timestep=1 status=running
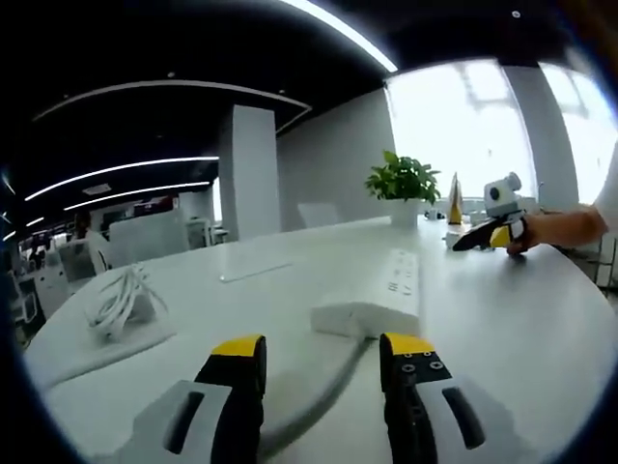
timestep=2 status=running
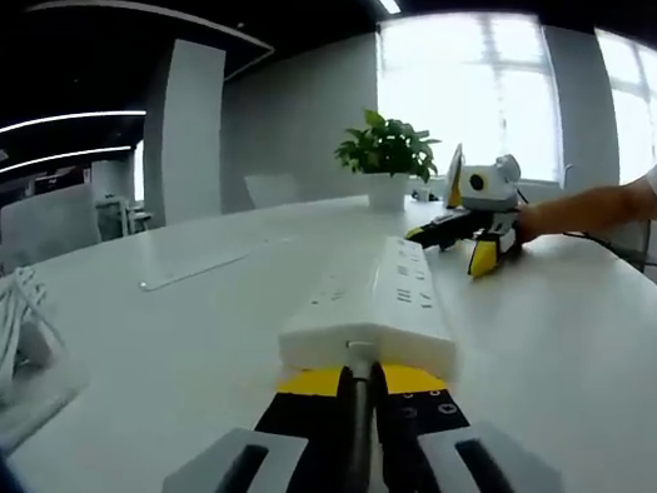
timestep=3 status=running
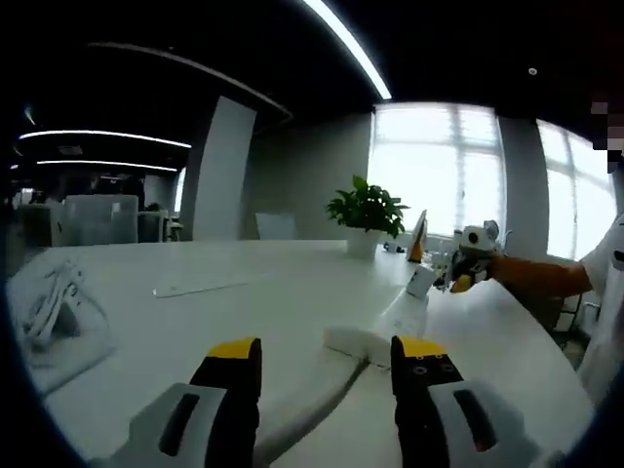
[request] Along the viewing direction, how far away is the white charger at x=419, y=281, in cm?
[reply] 30
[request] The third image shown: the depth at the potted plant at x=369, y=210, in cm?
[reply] 88
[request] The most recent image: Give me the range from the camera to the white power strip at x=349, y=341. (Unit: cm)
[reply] 18
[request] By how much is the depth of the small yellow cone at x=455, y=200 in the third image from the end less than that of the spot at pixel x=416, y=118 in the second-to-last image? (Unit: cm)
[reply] 141
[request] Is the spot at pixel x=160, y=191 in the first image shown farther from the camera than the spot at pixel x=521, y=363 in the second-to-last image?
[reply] yes
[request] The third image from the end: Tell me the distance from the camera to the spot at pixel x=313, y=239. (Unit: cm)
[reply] 74
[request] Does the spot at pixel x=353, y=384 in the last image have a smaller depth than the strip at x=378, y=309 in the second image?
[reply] no
